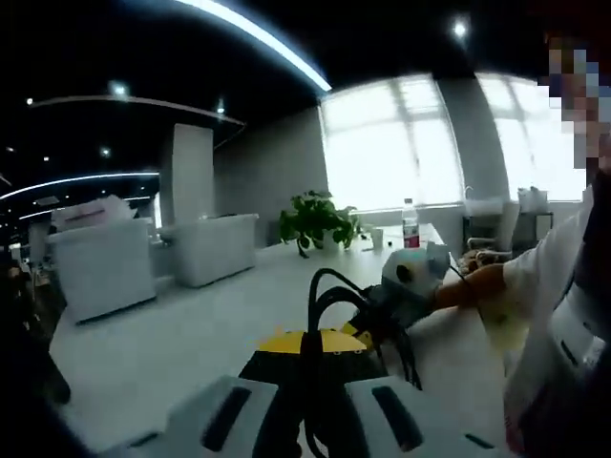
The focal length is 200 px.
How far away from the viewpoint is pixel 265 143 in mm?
3130

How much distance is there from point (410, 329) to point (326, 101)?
3.04 metres

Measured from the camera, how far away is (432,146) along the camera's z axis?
74.43 inches

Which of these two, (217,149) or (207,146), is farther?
(217,149)

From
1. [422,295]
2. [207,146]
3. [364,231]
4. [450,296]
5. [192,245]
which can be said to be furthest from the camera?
[207,146]

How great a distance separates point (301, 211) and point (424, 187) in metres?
1.76

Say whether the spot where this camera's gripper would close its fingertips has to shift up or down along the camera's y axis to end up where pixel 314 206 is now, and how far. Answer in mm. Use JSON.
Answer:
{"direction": "up", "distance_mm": 182}

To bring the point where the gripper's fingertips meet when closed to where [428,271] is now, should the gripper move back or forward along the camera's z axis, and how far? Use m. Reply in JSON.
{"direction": "forward", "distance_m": 0.093}

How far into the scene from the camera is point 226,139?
3545 millimetres

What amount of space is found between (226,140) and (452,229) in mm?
4178

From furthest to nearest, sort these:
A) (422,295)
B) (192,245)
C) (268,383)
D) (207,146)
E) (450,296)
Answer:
(207,146)
(192,245)
(450,296)
(422,295)
(268,383)

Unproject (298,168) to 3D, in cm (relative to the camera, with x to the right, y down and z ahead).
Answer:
(-20.8, -94.3, 286.0)

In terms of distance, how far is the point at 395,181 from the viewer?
221.4 centimetres

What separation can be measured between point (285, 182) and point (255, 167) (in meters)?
0.77

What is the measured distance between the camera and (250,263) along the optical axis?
2.754ft

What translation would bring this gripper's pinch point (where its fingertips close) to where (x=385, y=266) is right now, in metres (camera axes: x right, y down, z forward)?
(0.103, -0.003, 0.138)

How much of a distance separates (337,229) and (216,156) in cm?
403.0

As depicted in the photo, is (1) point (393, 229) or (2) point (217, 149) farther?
(2) point (217, 149)

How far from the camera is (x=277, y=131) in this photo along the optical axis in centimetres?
298.3

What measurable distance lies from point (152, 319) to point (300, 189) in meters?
2.67

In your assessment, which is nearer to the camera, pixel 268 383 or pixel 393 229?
pixel 268 383

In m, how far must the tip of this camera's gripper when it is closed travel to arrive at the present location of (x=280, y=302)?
0.38

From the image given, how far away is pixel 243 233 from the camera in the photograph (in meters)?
0.79

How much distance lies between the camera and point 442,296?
261 millimetres

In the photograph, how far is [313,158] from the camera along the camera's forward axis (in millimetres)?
2712

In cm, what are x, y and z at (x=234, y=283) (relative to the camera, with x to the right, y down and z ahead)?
(-27.5, 18.1, 65.6)

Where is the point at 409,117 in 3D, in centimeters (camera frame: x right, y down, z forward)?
(117.8, -139.8, 196.1)
